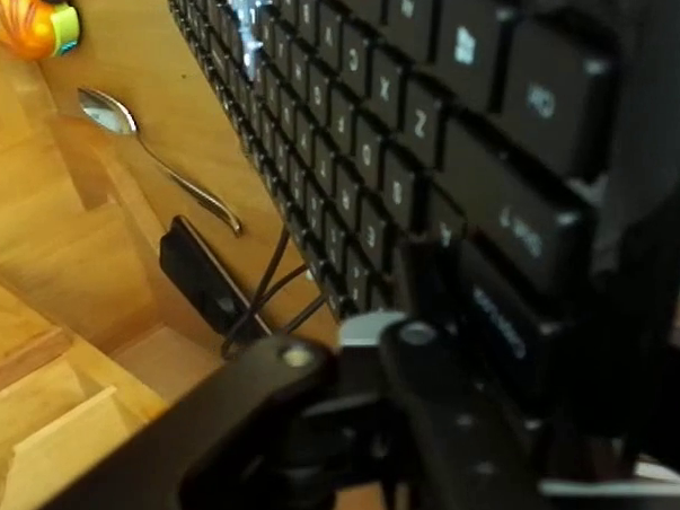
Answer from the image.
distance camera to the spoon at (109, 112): 0.70 metres
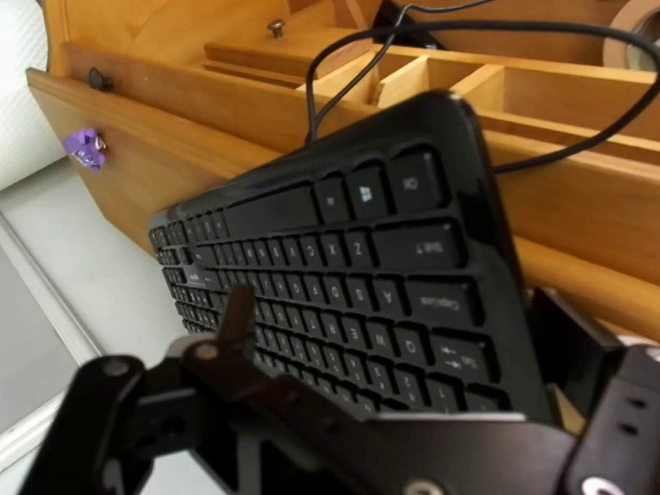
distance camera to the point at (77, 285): 0.65 metres
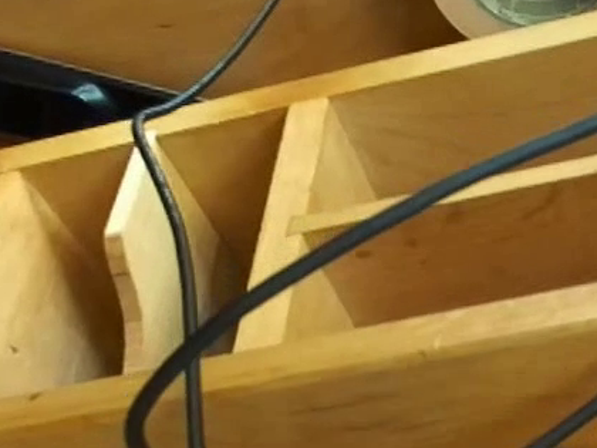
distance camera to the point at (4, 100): 0.66 metres
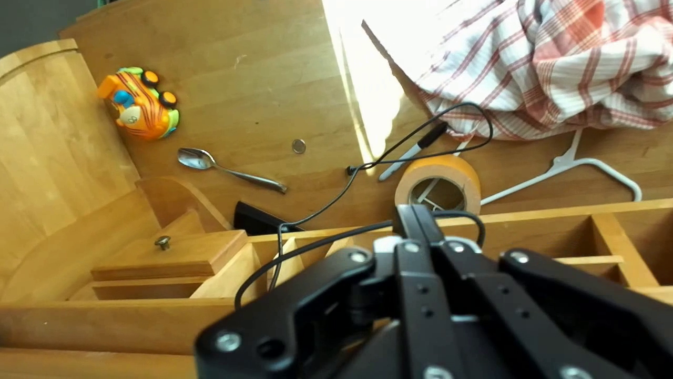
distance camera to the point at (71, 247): 0.62 metres
